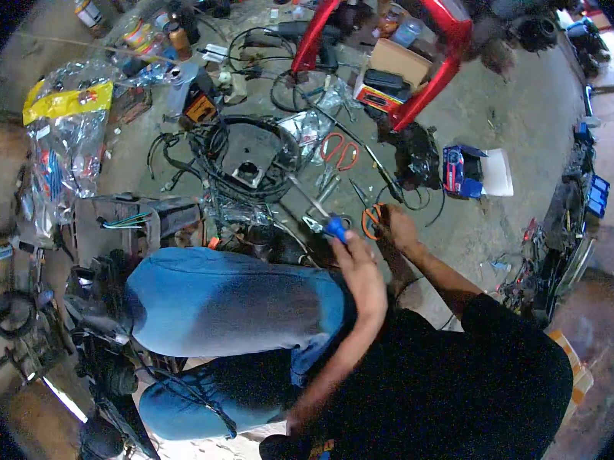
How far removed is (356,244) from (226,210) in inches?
14.40

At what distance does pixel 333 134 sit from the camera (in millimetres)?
602

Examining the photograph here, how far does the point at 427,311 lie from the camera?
69.8 cm

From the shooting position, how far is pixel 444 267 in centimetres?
45.8

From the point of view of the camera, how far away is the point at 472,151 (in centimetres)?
57.5

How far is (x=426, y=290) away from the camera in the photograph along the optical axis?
0.70 m

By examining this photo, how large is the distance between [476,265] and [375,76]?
2.384 ft

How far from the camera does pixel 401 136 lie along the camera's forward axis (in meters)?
0.62

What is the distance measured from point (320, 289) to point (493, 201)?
76.6 centimetres

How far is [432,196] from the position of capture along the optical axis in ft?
2.16

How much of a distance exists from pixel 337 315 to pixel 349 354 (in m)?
0.07

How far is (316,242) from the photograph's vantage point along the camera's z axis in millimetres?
629

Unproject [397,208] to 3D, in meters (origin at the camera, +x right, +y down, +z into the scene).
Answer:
(0.242, -0.057, 0.596)

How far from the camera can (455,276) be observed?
412mm

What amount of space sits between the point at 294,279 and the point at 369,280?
4.21 inches

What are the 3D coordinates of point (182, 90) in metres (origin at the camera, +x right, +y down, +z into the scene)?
(-0.260, -0.287, 0.375)

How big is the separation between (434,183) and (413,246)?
27.1cm

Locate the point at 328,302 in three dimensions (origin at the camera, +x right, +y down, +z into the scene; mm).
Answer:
(34, 117, 367)
